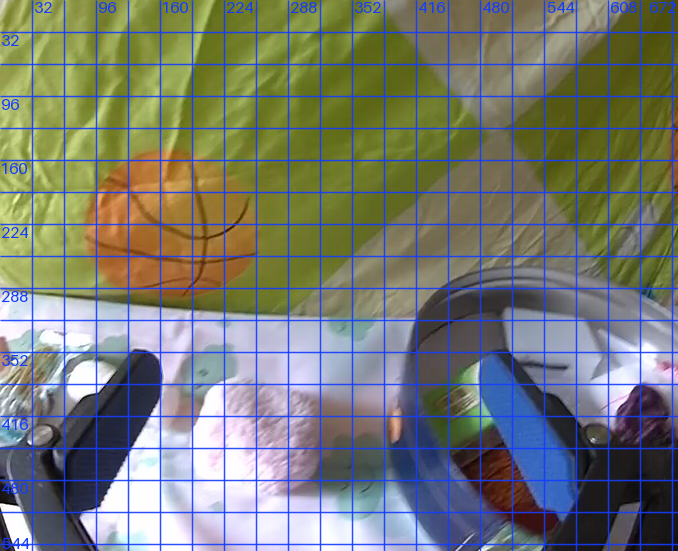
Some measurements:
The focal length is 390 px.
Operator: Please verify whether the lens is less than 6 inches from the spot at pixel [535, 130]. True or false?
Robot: False
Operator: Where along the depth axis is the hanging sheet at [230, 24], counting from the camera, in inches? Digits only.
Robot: 8
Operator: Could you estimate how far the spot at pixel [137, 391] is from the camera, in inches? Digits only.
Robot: 4
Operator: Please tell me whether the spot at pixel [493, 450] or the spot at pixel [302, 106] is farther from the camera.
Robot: spot at pixel [302, 106]
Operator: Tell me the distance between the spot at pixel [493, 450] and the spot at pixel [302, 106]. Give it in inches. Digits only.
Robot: 9
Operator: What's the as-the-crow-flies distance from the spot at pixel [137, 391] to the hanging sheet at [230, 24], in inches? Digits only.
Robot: 8
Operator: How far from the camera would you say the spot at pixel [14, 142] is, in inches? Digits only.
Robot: 8
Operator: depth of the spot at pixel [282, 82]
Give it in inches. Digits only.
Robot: 9
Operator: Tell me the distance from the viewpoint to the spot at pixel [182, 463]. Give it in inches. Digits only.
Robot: 8
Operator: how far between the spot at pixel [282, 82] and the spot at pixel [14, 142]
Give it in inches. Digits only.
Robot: 9
